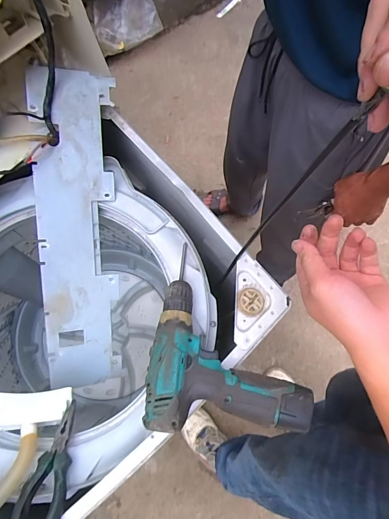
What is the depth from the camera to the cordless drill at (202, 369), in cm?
43.7
